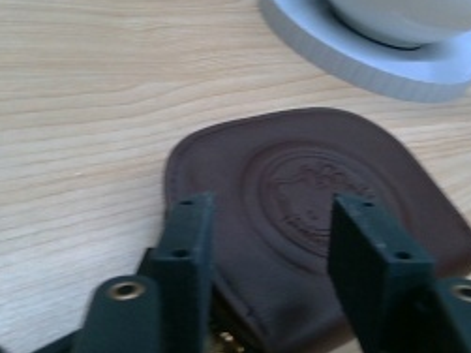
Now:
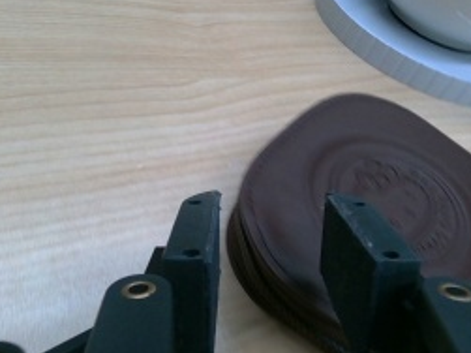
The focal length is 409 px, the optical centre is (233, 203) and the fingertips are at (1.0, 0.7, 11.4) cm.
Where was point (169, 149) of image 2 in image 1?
[109, 155]
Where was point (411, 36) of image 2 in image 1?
[351, 35]
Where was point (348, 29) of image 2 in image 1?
[289, 29]
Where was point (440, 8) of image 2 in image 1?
[376, 7]
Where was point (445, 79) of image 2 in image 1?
[384, 76]
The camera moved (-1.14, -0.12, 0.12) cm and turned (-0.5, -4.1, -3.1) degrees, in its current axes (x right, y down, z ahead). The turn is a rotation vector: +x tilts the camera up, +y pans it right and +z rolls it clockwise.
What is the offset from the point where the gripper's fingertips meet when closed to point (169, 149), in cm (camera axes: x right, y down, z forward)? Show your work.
Same point in image 1: (109, 155)
Lens distortion: small
Without the rotation = (109, 155) rotated by (0.5, 4.1, 3.1) degrees = (143, 147)
Parallax in x = 143 − 169 = -26 px
Pixels from centre = 143 − 233 = -90 px
Depth = (focal length × move right − pixels from centre × move ahead) / parallax = (409 × (-1.14) − (-90) × 0.12) / (-26) = (-466.26 − (-10.8)) / (-26) = -455.46 / (-26) = 17.5 cm
Right of the camera = (x − centre x) × depth / focal length = (169 − 233) × 17.5 / 409 = -2.7 cm
Down from the camera = (y − centre y) × depth / focal length = (149 − 203) × 17.5 / 409 = -2.3 cm
From the fingertips = (right, down, depth) − fingertips = (-2.7, -2.3, 17.5) − (1.0, 0.7, 11.4) = (-3.7, -3.0, 6.1) cm
Between the fingers? no
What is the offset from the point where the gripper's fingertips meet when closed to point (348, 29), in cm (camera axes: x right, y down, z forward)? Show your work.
Same point in image 1: (289, 29)
Lens distortion: small
Without the rotation = (289, 29) rotated by (0.5, 4.1, 3.1) degrees = (329, 27)
Parallax in x = 329 − 348 = -19 px
Pixels from centre = 329 − 233 = 96 px
Depth = (focal length × move right − pixels from centre × move ahead) / parallax = (409 × (-1.14) − 96 × 0.12) / (-19) = (-466.26 − 11.52) / (-19) = -477.78 / (-19) = 25.1 cm
Right of the camera = (x − centre x) × depth / focal length = (348 − 233) × 25.1 / 409 = 7.1 cm
Down from the camera = (y − centre y) × depth / focal length = (29 − 203) × 25.1 / 409 = -10.7 cm
From the fingertips = (right, down, depth) − fingertips = (7.1, -10.7, 25.1) − (1.0, 0.7, 11.4) = (6.1, -11.4, 13.7) cm
Between the fingers? no
